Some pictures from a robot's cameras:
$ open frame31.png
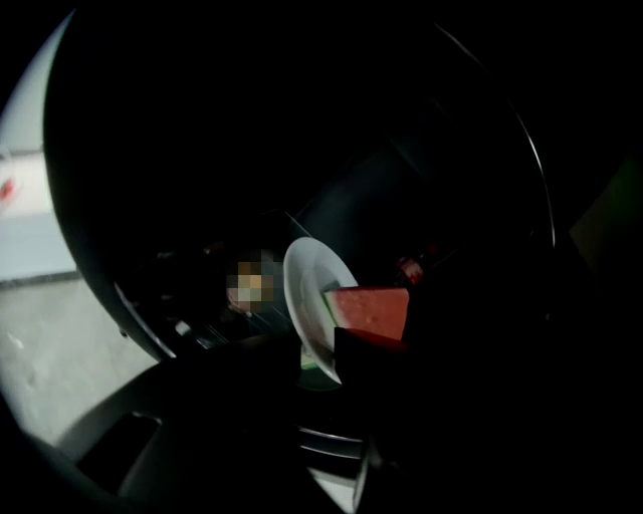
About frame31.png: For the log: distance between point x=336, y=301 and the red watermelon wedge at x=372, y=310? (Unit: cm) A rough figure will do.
3 cm
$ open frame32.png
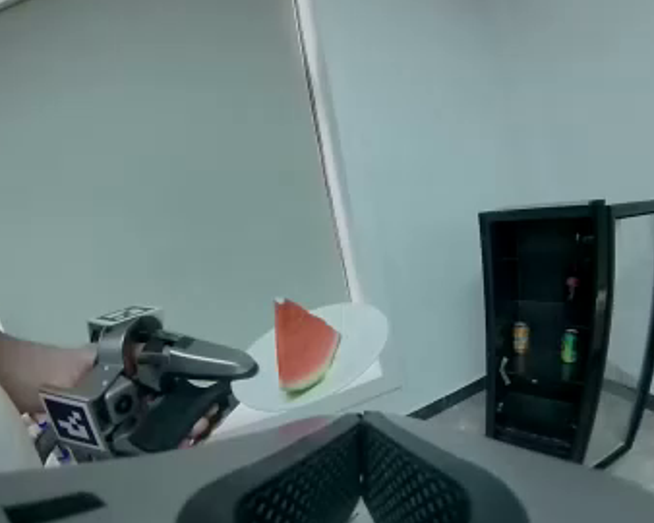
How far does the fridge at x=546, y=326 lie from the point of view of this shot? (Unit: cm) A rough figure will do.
84 cm
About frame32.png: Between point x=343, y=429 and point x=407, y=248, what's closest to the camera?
point x=343, y=429
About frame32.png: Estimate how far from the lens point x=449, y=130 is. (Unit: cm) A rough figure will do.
111 cm
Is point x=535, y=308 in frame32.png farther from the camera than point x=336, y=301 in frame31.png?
yes
